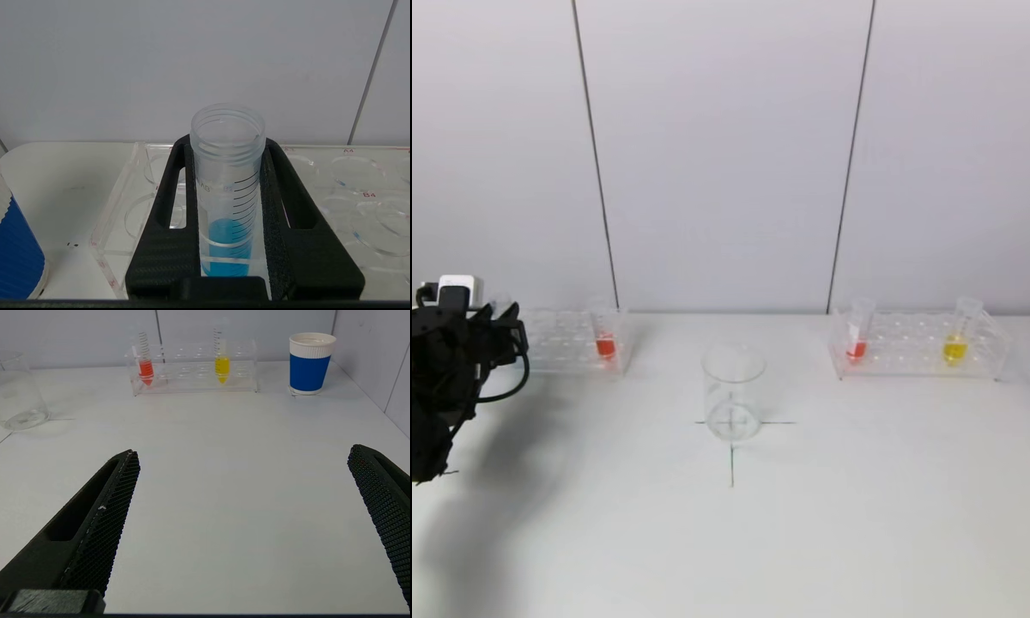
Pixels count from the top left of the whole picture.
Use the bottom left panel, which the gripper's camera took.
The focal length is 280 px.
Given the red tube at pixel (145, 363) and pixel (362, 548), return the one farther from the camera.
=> the red tube at pixel (145, 363)
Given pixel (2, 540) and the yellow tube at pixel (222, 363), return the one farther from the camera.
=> the yellow tube at pixel (222, 363)
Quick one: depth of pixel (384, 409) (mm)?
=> around 430 millimetres
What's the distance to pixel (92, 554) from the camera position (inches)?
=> around 3.2 inches
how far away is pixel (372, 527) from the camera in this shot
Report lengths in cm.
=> around 25.5 centimetres
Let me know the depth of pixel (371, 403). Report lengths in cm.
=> around 45.5 centimetres
